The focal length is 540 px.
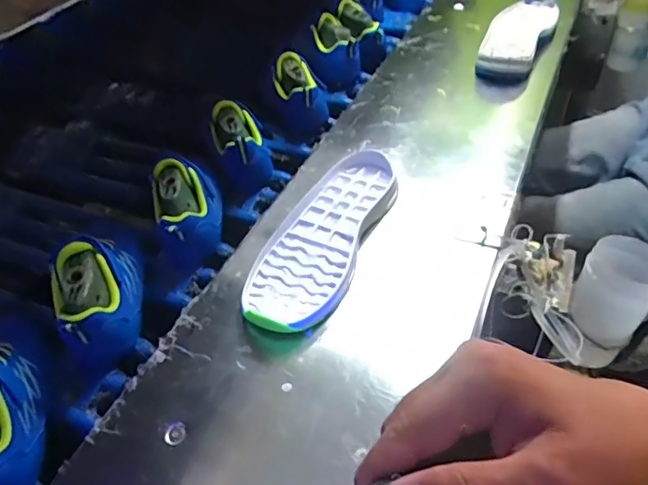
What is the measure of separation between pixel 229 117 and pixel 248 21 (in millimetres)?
317

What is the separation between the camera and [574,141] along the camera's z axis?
872 mm

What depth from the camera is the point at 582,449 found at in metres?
0.209

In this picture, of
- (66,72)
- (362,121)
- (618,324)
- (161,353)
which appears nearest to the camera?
(161,353)

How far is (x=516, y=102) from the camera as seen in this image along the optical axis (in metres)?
0.704

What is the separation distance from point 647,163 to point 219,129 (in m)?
0.605

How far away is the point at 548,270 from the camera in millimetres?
532

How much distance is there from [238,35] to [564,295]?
0.657 m

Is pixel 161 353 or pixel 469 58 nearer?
pixel 161 353

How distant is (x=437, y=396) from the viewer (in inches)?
9.24

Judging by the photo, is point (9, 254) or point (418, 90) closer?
point (9, 254)

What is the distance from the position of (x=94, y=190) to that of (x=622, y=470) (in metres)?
0.666

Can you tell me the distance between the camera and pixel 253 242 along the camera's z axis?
0.538 meters

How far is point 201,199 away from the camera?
0.564 meters

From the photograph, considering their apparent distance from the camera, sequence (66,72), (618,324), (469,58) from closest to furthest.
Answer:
(618,324)
(469,58)
(66,72)

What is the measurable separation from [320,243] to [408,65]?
0.402 metres

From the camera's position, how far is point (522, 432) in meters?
0.224

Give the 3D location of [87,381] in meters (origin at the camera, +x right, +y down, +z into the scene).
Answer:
(-0.208, 0.122, 0.472)

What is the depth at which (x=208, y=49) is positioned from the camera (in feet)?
2.999

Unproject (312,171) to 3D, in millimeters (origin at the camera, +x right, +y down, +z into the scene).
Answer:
(-13, -81, 612)

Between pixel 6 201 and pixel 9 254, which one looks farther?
pixel 6 201

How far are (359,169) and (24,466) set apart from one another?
0.408m

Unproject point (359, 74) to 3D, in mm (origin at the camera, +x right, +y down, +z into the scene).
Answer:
(55, -257, 821)
